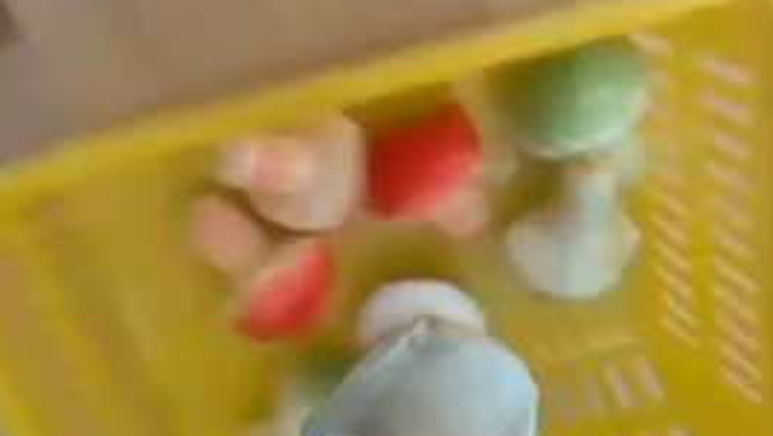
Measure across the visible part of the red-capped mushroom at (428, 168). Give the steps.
Real size ≈ 2.4 cm
Opposite edges: (367, 168), (480, 168)
Apparent size = 480 - 367 = 113 px
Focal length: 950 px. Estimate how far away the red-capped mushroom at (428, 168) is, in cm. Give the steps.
Distance = focal length · real size / apparent size = 950 · 2.4 / 113 = 20.2 cm
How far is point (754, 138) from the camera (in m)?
0.163
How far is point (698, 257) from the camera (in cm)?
20.0
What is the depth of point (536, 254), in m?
0.204
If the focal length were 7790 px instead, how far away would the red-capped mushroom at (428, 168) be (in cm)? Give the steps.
Distance = focal length · real size / apparent size = 7790 · 2.4 / 113 = 165.5 cm
